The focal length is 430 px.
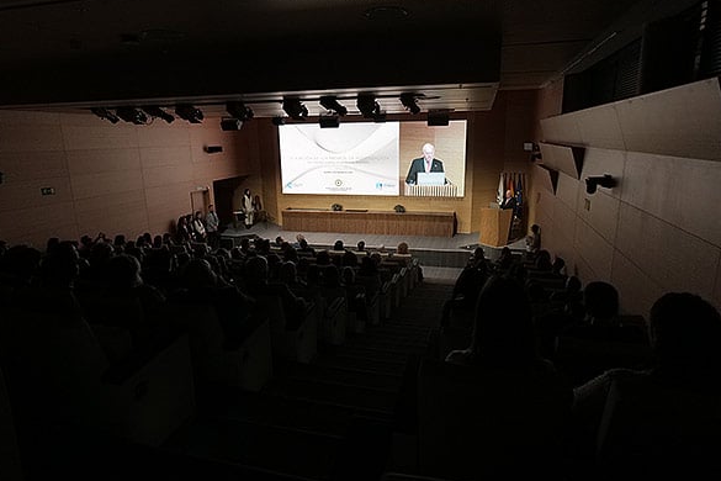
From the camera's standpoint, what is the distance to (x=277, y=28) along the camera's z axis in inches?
175

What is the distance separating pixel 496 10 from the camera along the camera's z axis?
389 cm

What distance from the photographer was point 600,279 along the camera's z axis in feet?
19.4

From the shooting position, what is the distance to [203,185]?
1324cm

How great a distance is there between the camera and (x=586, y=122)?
5.91 meters

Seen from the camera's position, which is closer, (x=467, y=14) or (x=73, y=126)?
(x=467, y=14)

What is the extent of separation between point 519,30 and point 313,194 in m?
10.9

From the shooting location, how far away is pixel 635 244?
4800mm

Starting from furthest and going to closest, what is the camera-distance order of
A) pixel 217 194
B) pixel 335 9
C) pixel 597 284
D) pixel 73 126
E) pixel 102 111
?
pixel 217 194 > pixel 73 126 > pixel 102 111 > pixel 335 9 > pixel 597 284

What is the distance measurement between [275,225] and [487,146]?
773cm

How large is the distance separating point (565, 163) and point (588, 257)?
72.3 inches

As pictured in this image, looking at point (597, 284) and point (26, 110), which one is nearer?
point (597, 284)

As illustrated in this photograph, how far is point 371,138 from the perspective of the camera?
13933 millimetres

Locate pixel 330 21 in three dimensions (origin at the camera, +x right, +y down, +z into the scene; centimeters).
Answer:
(-29, -214, 420)

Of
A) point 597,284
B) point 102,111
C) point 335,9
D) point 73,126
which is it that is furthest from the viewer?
point 73,126

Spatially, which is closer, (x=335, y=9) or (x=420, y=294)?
(x=335, y=9)

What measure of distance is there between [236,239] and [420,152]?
6583 millimetres

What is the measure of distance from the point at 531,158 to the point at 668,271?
28.0ft

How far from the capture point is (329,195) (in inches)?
580

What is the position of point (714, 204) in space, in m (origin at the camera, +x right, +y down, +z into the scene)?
(2.73, -0.28, 3.32)

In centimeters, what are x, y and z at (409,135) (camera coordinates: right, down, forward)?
(158, -336, 1371)

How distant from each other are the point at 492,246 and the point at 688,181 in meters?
8.56

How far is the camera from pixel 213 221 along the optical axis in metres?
13.2
